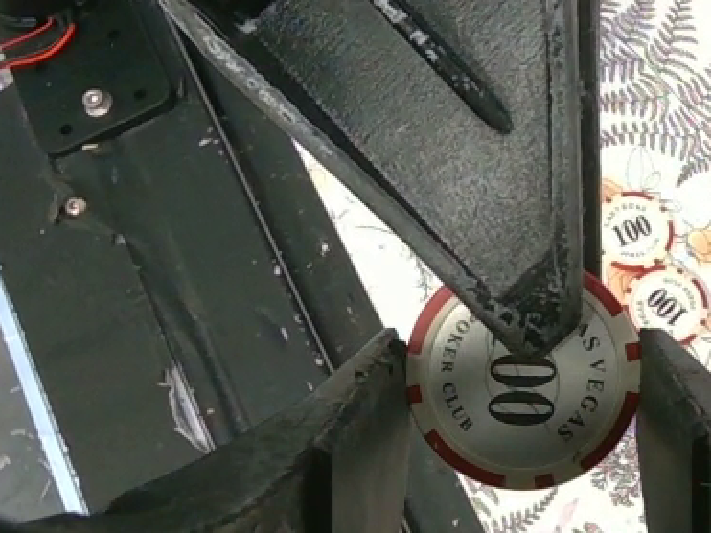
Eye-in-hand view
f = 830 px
Question: Is point [572, 459] in excess of 5.6 cm from the lens?
a. Yes b. No
Answer: a

Question: What distance is point [225, 110] from the camera at?
a. 22.0 cm b. 44.9 cm
Answer: b

Question: I want to know how far point [58, 81] is from the camera.
a. 46.0 cm b. 14.6 cm c. 26.0 cm
Answer: a

Question: What is the distance between the camera and point [98, 255]?
a. 24.0 cm b. 78.2 cm c. 141.1 cm d. 43.3 cm
Answer: d

Question: Which sits further from the lens, point [514, 478] or point [359, 441]?
a. point [514, 478] b. point [359, 441]
Answer: a

Question: What's the camera's distance to point [503, 142]?
a. 6.0 cm b. 12.4 cm c. 25.7 cm d. 2.9 cm
Answer: b

Question: how far between point [514, 478] and point [98, 255]
a. 33.5 cm b. 52.2 cm
Answer: a

